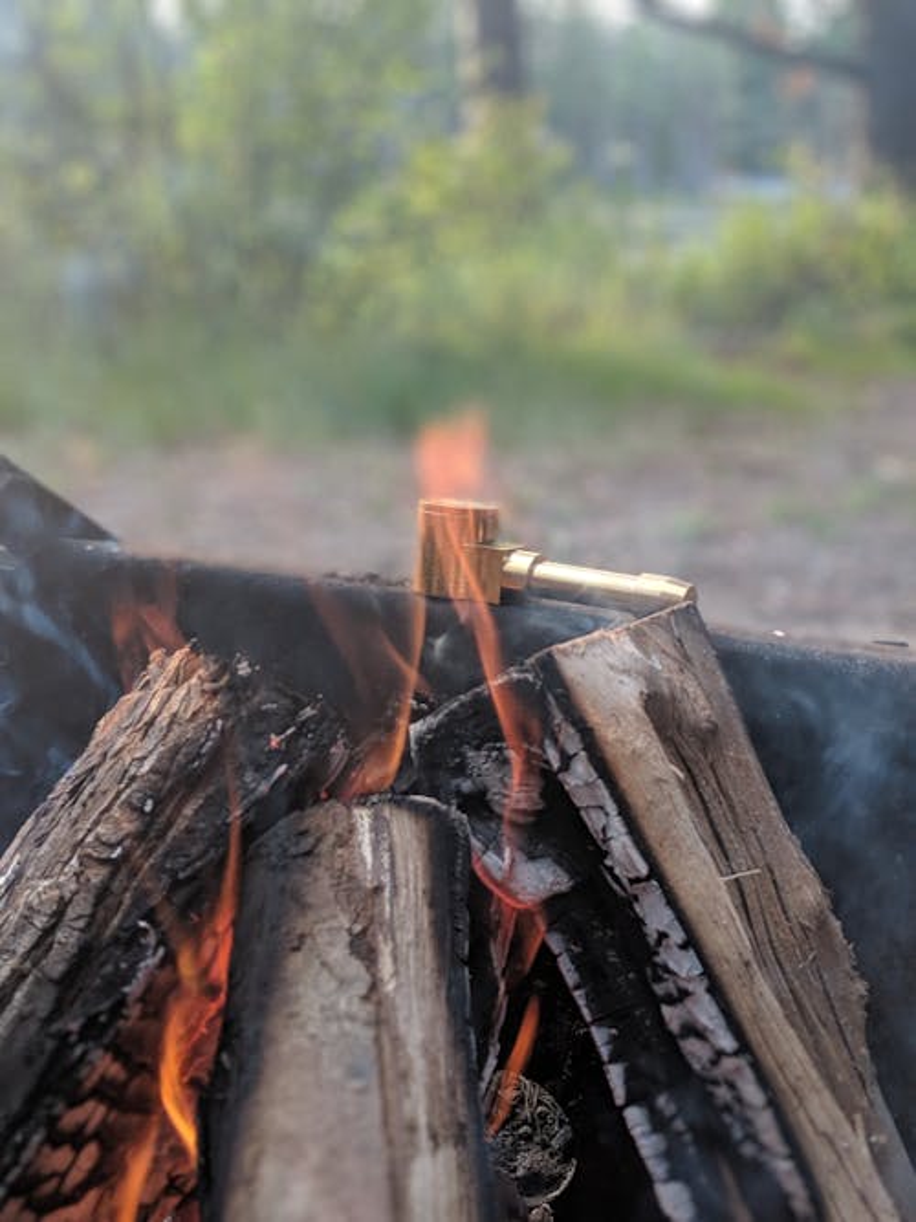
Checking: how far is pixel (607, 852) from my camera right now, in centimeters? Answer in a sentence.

The camera is separated from pixel (607, 852) by 53.9 centimetres.

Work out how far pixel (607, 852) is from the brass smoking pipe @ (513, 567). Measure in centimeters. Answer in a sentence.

The actual distance between pixel (607, 852) and the brass smoking pipe @ (513, 567) is close to 11.2 centimetres.

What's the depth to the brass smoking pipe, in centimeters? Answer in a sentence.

The distance between the lens and the brass smoking pipe is 61.0 centimetres.

